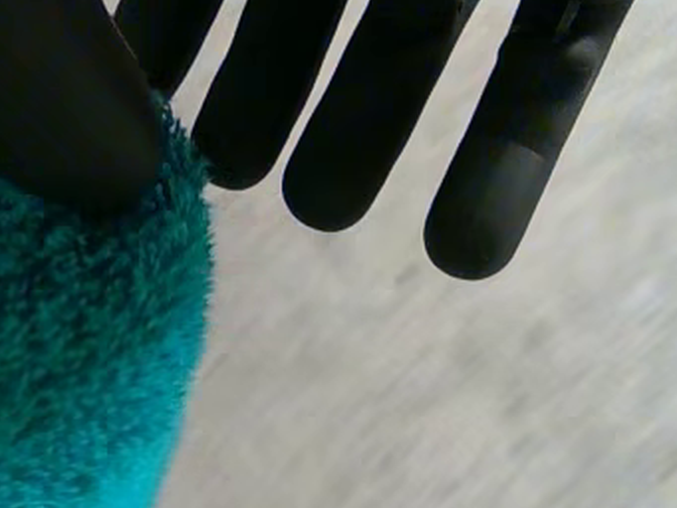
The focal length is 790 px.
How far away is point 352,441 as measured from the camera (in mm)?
497

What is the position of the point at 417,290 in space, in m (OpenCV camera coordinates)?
(0.050, 0.024, 0.518)

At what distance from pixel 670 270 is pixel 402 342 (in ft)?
0.615

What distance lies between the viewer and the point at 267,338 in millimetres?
496

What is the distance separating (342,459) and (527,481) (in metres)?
0.118

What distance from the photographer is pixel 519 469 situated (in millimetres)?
515

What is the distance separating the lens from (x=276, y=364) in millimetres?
495

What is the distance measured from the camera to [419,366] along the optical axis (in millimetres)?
512

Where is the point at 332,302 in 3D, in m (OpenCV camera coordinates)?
(-0.005, 0.031, 0.506)

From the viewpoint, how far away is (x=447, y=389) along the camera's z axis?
513mm

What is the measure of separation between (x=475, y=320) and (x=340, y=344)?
0.294 ft

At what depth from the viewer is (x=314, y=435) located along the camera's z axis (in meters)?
0.493

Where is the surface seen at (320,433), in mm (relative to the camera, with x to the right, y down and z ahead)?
(-12, 113, 494)

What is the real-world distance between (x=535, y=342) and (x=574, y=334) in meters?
0.027

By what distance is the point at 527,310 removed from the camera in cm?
52.9

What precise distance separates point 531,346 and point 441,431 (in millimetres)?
81

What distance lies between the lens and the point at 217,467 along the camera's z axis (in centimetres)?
48.0

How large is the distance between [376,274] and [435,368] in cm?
7.0
